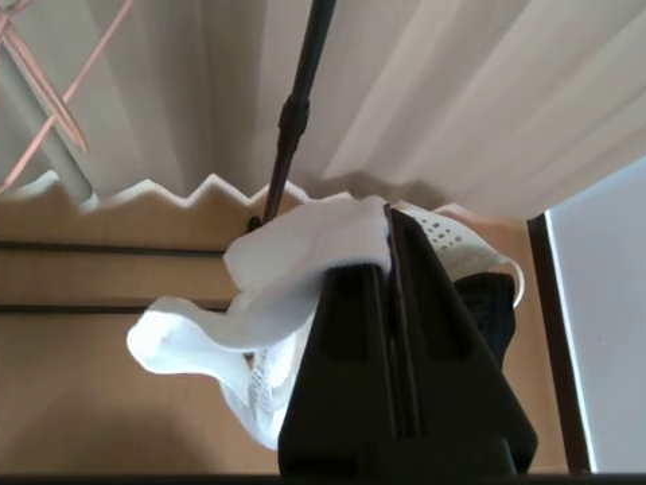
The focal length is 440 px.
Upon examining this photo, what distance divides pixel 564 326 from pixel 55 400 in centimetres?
144.1

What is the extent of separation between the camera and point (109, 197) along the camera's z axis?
50.66 inches

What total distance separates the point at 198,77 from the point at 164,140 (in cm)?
19.1

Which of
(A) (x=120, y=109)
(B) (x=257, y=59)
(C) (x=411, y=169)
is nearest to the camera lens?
(B) (x=257, y=59)

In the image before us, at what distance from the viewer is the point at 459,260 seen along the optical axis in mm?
1181

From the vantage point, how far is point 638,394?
3.566ft

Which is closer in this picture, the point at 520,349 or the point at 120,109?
the point at 120,109

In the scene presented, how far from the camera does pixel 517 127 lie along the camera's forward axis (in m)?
0.98

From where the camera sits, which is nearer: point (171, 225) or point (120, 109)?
point (120, 109)

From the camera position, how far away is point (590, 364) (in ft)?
4.09

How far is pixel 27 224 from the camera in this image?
1222mm

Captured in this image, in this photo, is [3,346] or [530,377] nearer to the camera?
[3,346]

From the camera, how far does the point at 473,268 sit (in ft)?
3.71

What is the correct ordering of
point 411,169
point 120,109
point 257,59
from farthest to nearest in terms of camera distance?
point 411,169, point 120,109, point 257,59

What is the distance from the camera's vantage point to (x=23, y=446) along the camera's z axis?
104.3 cm

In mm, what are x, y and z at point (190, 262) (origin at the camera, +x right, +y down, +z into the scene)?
(-373, 56, 1276)

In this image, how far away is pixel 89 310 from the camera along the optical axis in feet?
3.85

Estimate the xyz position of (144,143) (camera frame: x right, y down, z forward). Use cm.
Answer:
(-42.8, -24.0, 108.8)

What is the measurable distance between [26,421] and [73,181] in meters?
0.58

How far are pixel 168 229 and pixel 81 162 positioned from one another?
298 millimetres

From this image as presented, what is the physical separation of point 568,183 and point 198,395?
1199 millimetres

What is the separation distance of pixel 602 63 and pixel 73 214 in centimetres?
132.2

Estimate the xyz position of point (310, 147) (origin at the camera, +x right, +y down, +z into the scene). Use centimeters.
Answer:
(-2.8, -24.2, 112.4)
